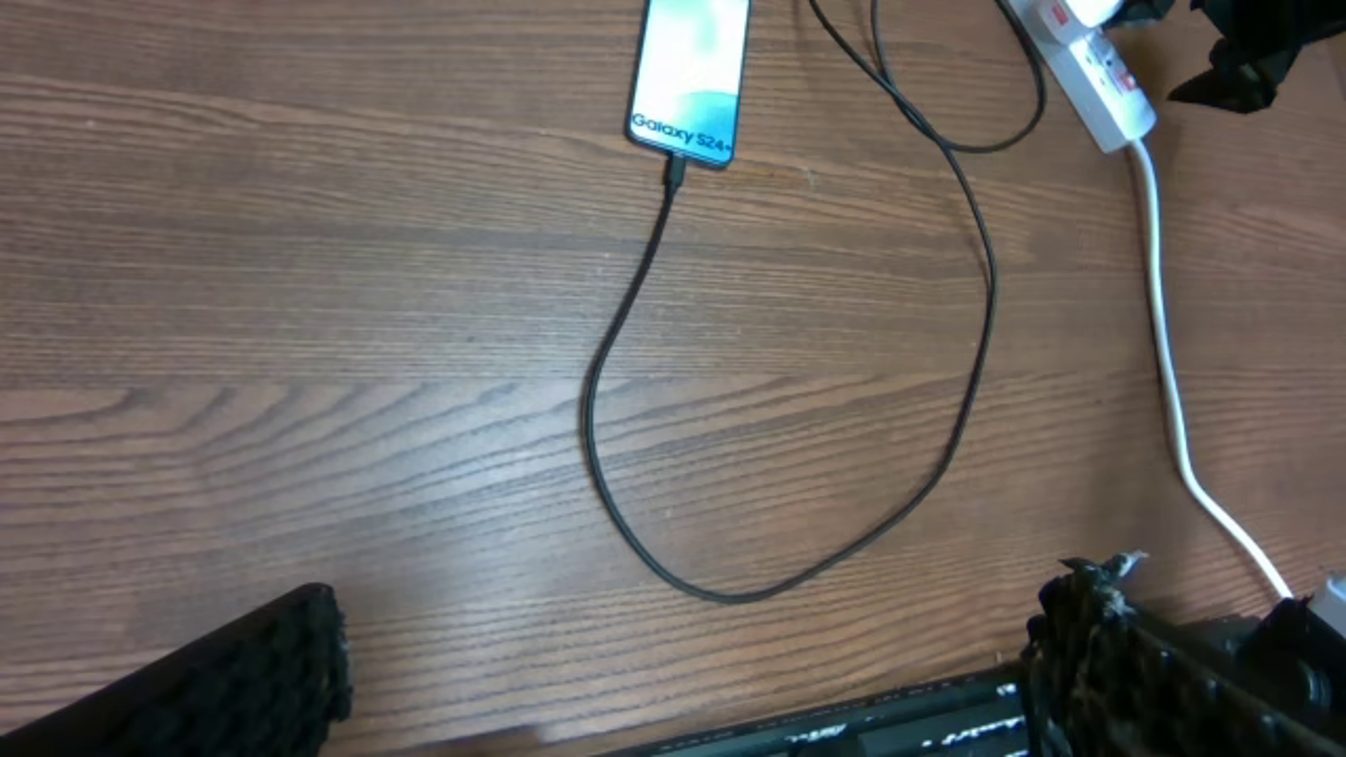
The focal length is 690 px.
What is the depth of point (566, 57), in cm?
44.6
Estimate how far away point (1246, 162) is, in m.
0.69
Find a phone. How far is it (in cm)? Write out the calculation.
Pixel: (695, 41)
Endpoints: (639, 73), (739, 84)
Size in pixels = sqrt((739 - 639)^2 + (84 - 73)^2) = 101 px
Physical size ≈ 7.2 cm
Depth = focal length * physical size / size in pixels = 690 * 7.2 / 101 = 49.2 cm
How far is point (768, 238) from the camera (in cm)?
46.9
